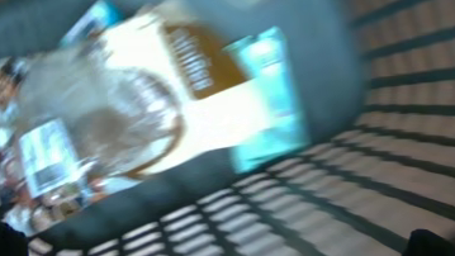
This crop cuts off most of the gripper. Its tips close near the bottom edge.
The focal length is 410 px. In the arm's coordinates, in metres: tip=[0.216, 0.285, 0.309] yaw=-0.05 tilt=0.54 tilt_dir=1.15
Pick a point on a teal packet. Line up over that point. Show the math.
Teal packet: at (257, 51)
Going straight down, the gripper lands at: (146, 156)
Error right in the image: about 0.108 m
Error up in the image: about 0.098 m
Image right, in the arm's axes = (cos(yaw), sin(yaw)) = (cos(-0.05), sin(-0.05)) = (0.999, -0.050)
Image up, in the arm's axes = (-sin(yaw), cos(yaw)) = (0.050, 0.999)
Move = error right * image right + error up * image up = 0.108 * (0.999, -0.050) + 0.098 * (0.050, 0.999) = (0.113, 0.093) m
New position = tip + move = (0.216, 0.285) + (0.113, 0.093) = (0.329, 0.378) m
Length of the move = sqrt(0.113^2 + 0.093^2) = 0.146 m
Already lined up (within 0.02 m)? 0.146 >= 0.02, so no
